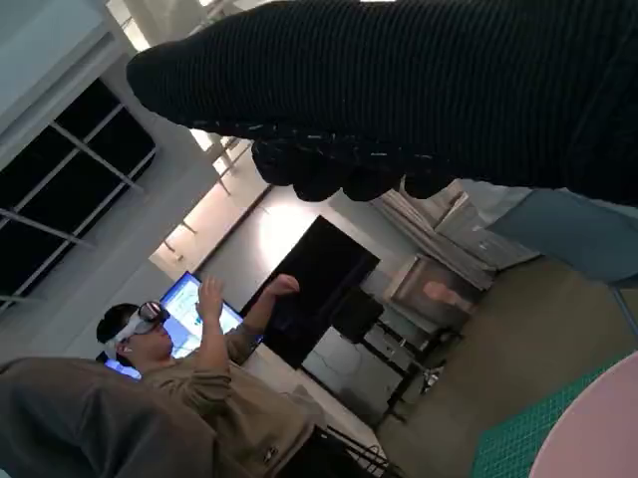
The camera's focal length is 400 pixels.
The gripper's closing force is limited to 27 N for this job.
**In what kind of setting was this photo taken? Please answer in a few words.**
An indoor room

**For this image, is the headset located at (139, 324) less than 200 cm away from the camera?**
Yes

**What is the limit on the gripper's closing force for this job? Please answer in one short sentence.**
The gripper's closing force is limited to 27 N.

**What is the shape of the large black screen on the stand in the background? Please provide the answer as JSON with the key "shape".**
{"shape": "rectangular"}

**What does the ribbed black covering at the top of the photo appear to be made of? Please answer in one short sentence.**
It appears to be made of knitted fabric.

